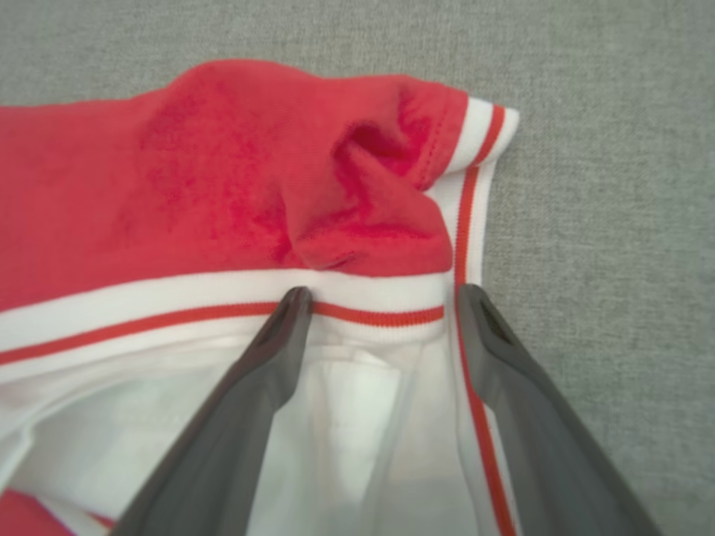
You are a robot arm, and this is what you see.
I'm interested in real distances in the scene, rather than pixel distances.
pixel <608, 194> → pixel <363, 402> length:
3.4 in
pixel <143, 205> or pixel <658, 253> in front:
pixel <658, 253>
depth of pixel <497, 84>:
4.3 in
pixel <658, 253>–pixel <501, 264> distance:
1.6 in
measured depth of pixel <608, 194>:
3.8 in
